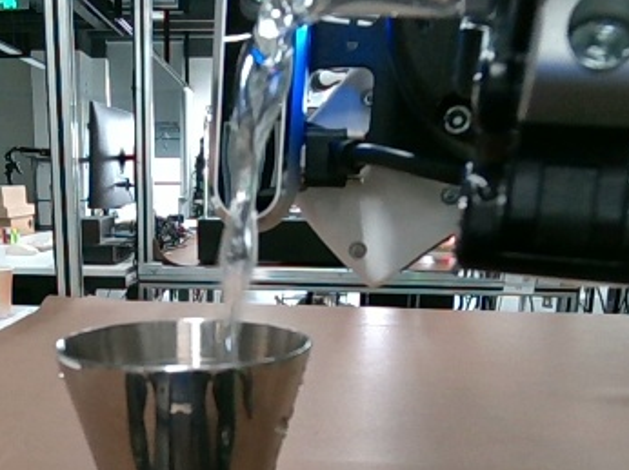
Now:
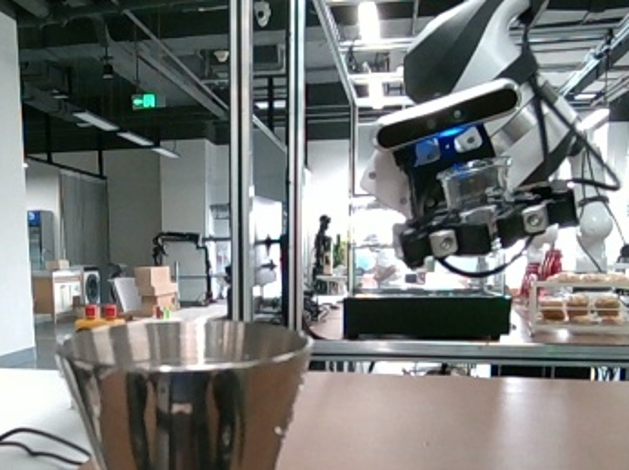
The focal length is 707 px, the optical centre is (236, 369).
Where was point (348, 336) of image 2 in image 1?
[204, 261]
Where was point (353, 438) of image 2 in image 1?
hidden
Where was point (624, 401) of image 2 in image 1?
[475, 333]
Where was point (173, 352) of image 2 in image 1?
moved
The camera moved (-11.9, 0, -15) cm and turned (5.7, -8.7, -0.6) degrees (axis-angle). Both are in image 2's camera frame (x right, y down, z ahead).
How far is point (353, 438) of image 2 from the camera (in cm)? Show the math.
Match in image 1: hidden, so can't triangulate
Estimated depth ≈ 98.0 cm
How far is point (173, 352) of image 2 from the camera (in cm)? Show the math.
Match in image 1: it moved, so can't triangulate
Estimated depth ≈ 15.0 cm
